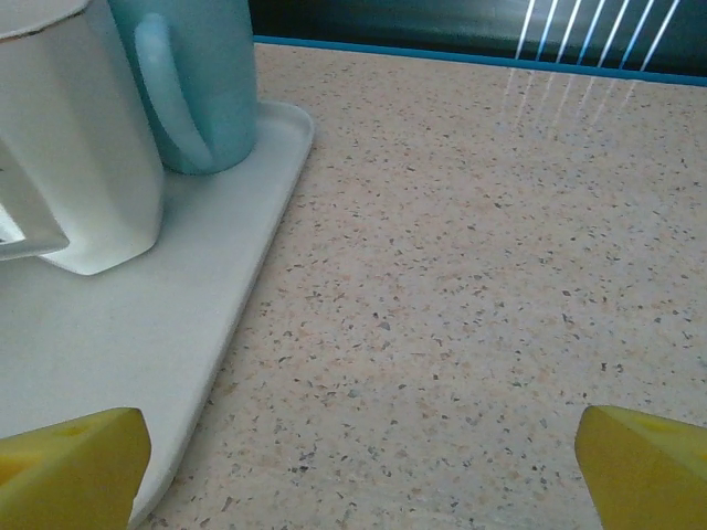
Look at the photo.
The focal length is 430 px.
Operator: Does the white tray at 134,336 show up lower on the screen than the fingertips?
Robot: no
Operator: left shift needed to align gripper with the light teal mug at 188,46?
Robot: yes
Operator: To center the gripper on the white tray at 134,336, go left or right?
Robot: left
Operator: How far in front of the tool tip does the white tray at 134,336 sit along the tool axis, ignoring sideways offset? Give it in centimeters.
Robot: 8.6 centimeters
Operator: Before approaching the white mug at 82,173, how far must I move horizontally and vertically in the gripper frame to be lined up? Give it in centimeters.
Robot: 10.5 centimeters to the left, then 3.3 centimeters up
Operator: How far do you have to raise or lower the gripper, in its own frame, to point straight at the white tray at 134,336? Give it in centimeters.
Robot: 3.7 centimeters down
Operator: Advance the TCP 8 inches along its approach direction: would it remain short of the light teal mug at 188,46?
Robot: no
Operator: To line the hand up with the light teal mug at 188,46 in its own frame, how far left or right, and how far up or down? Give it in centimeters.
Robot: 7.8 centimeters to the left, then 7.7 centimeters up
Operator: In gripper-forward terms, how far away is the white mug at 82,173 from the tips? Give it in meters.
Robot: 0.093 meters
